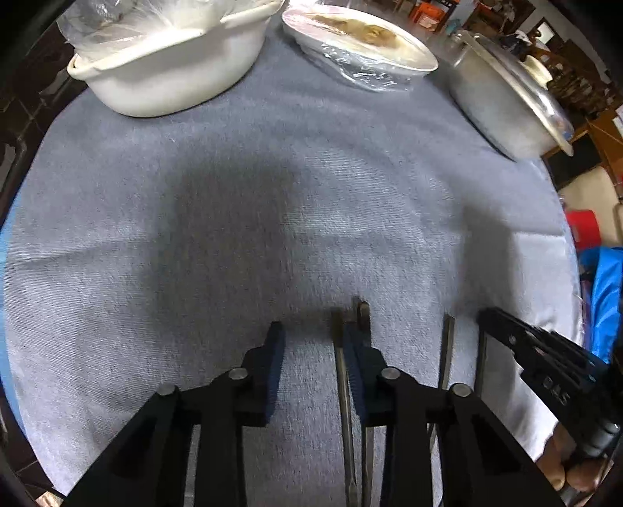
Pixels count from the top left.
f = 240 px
What's the depth to the grey tablecloth at (x=273, y=187)?
approximately 5.6 in

What distance is there between the grey tablecloth at (x=273, y=187) and the spot at (x=412, y=343)?
approximately 5.3 in

What's the z-distance of the spot at (x=385, y=171) from the camera?
approximately 6.4 in

Nearer to camera: the spot at (x=205, y=235), or the spot at (x=295, y=78)?
the spot at (x=205, y=235)

Which of the spot at (x=362, y=354) or the spot at (x=412, y=343) is the shorter distance from the camera?
the spot at (x=362, y=354)

Find the depth of the spot at (x=138, y=194).
approximately 4.9 in

